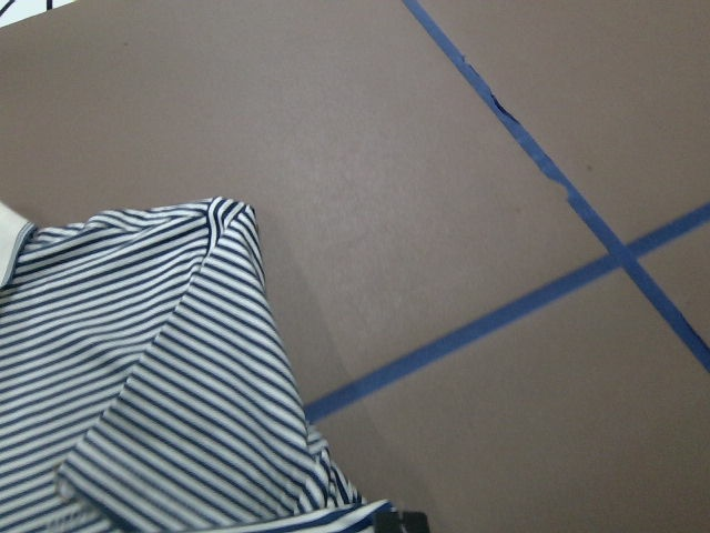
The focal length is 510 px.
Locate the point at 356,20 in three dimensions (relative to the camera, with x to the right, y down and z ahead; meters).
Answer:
(0.000, -0.179, 0.376)

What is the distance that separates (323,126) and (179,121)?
3.72 inches

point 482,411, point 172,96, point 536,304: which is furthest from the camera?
point 172,96

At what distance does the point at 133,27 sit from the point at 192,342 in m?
0.269

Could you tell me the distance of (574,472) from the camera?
0.736 feet

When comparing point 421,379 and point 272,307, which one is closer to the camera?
point 421,379

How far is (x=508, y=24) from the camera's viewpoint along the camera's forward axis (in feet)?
1.207

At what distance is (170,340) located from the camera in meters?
0.244

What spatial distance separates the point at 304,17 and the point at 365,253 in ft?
0.681

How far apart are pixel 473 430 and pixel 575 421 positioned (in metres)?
0.047

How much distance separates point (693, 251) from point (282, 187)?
0.231 meters

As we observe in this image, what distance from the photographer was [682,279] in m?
0.267

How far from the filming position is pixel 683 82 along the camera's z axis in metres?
0.335

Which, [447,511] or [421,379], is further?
[421,379]

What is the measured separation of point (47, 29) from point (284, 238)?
269 mm

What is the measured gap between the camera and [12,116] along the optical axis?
342mm

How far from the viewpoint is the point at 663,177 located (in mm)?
299

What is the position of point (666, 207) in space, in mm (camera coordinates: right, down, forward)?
(175, -33, 289)

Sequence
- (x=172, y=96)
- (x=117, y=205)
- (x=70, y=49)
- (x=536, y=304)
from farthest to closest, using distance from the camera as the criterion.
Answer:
(x=70, y=49) > (x=172, y=96) > (x=117, y=205) > (x=536, y=304)

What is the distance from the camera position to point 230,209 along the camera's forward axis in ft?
0.925

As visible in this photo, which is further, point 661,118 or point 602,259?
point 661,118

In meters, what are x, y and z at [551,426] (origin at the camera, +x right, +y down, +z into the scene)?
(0.089, 0.074, 0.234)

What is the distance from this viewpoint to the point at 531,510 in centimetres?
21.8
